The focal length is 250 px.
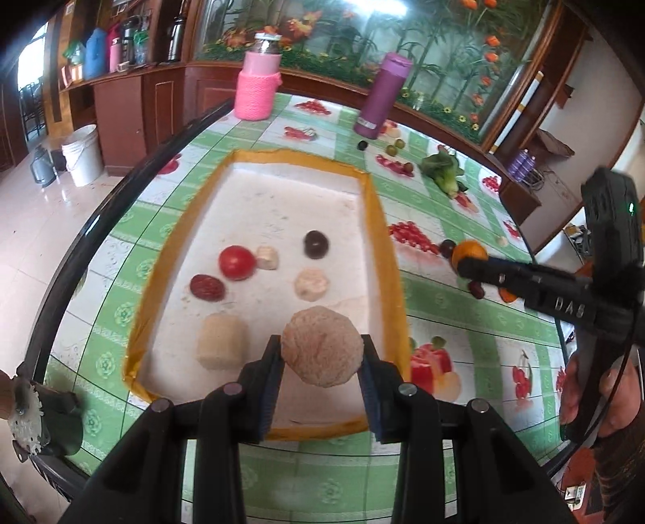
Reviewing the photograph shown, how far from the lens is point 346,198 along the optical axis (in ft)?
1.056

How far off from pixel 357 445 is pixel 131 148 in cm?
169.8

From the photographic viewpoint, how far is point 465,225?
0.404 meters

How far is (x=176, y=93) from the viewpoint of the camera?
902mm

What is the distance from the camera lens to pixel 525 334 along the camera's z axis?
0.966ft

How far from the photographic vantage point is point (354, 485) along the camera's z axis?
140 millimetres

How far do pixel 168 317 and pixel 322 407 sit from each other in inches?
5.54

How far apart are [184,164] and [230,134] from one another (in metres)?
0.121

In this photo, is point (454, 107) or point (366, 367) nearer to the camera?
point (366, 367)

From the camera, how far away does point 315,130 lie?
44.0 cm

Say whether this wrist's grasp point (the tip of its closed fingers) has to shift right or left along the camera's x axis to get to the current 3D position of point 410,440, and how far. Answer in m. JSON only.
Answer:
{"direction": "right", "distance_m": 0.025}

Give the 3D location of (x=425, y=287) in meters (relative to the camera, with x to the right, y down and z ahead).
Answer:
(0.128, 0.011, 0.276)

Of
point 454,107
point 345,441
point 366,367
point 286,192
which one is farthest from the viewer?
point 454,107

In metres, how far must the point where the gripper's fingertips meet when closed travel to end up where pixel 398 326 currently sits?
0.075

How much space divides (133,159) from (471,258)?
67.28 inches

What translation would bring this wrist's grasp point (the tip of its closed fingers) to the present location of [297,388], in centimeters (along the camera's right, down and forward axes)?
(-1.5, 4.8, 4.2)

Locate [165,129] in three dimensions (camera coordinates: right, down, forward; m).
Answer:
(-0.897, -0.866, 1.049)

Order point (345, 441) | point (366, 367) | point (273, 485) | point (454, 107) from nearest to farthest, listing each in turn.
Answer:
point (366, 367), point (273, 485), point (345, 441), point (454, 107)

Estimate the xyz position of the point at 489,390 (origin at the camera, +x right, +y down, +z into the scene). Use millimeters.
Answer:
(202, 134, 219)

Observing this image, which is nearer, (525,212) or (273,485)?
(273,485)

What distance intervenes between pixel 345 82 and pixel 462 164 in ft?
2.716

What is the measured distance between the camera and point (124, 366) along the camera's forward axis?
11.0cm

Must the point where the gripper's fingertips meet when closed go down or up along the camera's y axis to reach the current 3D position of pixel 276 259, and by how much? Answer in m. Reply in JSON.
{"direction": "up", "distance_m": 0.051}

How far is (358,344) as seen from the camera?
0.326 ft

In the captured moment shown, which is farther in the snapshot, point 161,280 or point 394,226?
point 394,226

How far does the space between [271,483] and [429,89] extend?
5.219 ft

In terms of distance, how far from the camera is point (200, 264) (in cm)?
20.7
